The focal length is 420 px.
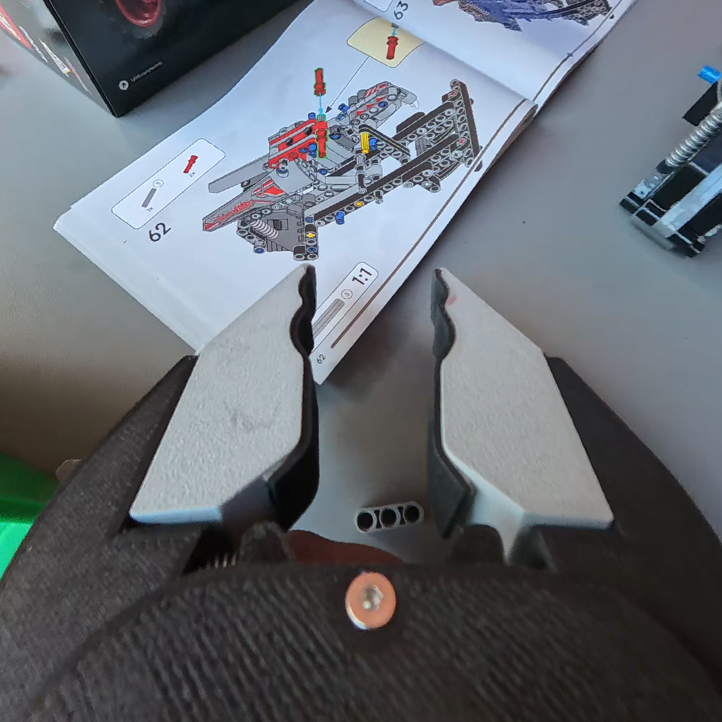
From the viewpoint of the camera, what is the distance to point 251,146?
0.620 ft

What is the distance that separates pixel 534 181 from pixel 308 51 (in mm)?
132

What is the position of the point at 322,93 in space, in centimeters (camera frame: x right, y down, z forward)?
(-1.8, -13.4, 19.1)

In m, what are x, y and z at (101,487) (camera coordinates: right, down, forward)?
(-0.041, 0.019, 0.071)

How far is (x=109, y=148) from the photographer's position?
18.8cm

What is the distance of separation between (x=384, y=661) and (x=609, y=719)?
23 mm

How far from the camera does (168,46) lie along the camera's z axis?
0.184m

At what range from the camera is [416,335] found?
0.172m

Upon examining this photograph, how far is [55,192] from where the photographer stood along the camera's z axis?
0.180m

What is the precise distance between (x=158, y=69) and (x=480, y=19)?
0.172 metres

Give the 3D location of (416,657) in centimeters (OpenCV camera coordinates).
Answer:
(0.6, 3.1, 5.0)

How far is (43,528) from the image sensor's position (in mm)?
66

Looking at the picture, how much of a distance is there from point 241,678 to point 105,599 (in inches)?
0.89

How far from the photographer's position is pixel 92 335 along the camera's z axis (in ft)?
0.542

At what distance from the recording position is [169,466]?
0.074 meters

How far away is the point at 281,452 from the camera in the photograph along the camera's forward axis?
0.245 feet
